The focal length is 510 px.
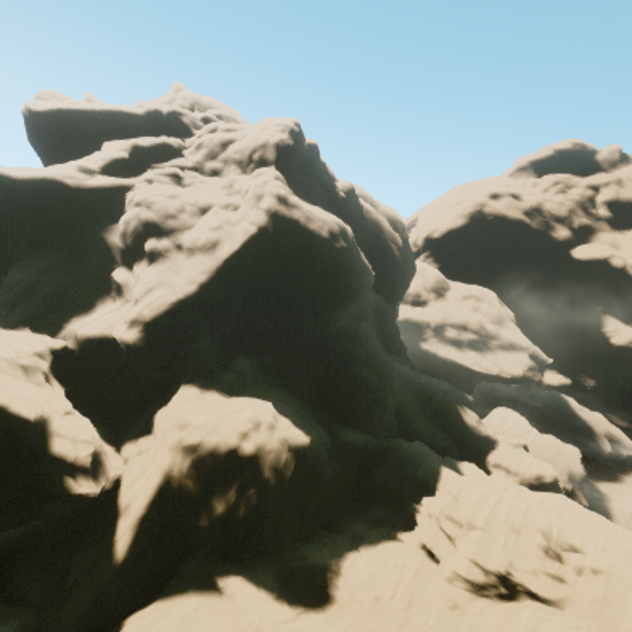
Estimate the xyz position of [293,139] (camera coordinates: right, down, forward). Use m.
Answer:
(-2.24, -17.90, 54.11)

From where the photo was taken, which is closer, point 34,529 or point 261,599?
point 261,599

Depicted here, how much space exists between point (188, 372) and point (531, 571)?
23.4m

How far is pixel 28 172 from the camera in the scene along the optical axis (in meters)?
42.5

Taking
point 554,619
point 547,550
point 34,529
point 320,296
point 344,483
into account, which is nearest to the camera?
point 554,619

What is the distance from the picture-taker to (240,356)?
3774cm

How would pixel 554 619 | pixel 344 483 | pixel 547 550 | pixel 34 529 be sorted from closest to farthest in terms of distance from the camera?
pixel 554 619 < pixel 547 550 < pixel 34 529 < pixel 344 483

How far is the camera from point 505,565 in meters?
26.0

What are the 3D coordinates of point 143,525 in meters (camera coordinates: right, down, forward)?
(-8.81, 10.77, 25.90)

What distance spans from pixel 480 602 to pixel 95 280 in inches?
1335

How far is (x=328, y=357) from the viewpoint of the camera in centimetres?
4315

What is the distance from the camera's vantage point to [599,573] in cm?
2620

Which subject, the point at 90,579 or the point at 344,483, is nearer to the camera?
the point at 90,579

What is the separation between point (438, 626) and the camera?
2306cm

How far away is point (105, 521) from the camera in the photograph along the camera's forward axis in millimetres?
27096

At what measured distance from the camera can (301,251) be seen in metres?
43.0

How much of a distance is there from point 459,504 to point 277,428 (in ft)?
39.0

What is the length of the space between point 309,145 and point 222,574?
163 feet

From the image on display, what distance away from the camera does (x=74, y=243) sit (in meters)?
43.6

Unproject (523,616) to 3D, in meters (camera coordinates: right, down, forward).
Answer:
(9.88, 14.33, 23.29)

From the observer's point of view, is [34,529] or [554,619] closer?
[554,619]

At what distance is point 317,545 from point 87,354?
19.2 metres

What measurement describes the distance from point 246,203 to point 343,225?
898cm
